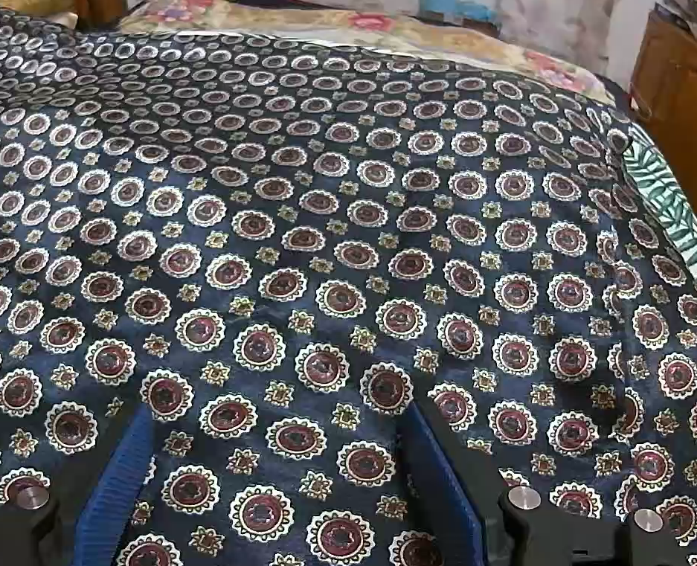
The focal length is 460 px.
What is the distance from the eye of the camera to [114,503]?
0.07 metres

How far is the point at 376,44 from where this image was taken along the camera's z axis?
1.06m

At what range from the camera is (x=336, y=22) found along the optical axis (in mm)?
1149

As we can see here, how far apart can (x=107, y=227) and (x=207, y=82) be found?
12.7 centimetres

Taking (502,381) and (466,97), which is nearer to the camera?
(502,381)

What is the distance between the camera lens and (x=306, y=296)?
5.65 inches

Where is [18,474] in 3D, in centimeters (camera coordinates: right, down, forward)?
(-8.3, 5.0, 8.8)

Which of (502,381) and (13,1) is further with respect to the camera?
(13,1)

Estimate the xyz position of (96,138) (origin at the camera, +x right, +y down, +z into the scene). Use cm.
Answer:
(-11.9, -7.1, 18.9)

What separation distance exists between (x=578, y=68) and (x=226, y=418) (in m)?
1.46

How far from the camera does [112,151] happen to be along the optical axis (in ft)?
0.61

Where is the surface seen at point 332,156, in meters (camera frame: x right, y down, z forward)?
(-0.006, -0.055, 0.196)

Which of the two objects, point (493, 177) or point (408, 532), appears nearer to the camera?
point (408, 532)

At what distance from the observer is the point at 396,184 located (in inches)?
7.25

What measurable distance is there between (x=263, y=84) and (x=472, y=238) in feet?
0.50

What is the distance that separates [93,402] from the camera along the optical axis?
10.8 centimetres

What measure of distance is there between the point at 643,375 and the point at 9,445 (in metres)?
0.18

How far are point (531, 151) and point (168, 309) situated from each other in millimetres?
159

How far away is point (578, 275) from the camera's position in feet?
0.47

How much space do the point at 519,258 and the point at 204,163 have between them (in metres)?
0.13

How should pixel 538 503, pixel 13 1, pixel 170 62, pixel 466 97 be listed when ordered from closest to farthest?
pixel 538 503
pixel 466 97
pixel 170 62
pixel 13 1

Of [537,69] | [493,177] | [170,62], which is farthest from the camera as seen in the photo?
[537,69]

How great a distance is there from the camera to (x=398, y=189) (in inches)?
7.19
